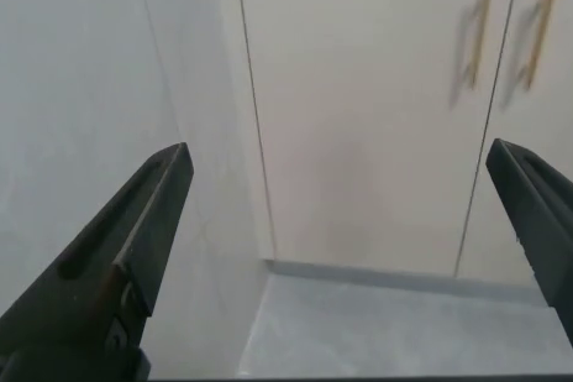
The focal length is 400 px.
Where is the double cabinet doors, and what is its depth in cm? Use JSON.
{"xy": [376, 130], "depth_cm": 71.9}
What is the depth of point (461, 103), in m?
0.665
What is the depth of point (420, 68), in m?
0.644
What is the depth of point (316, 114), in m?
0.721
